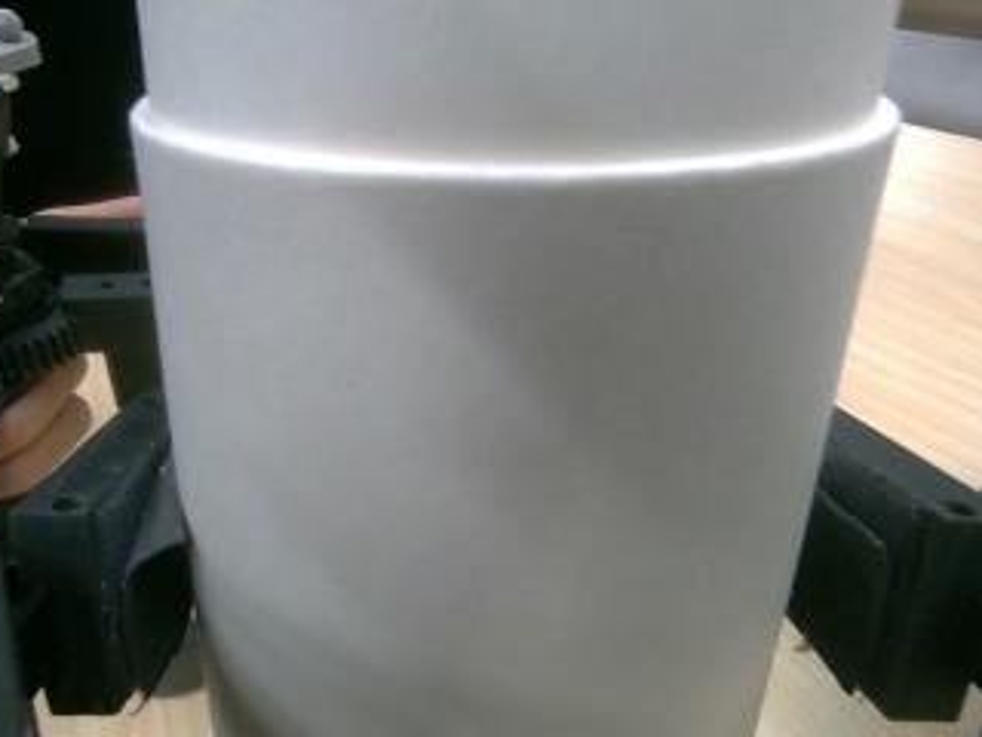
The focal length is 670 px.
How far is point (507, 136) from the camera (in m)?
0.041
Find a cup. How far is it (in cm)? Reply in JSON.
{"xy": [507, 382], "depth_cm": 4.6}
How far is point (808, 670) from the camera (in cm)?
18.5
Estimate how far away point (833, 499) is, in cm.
7.5
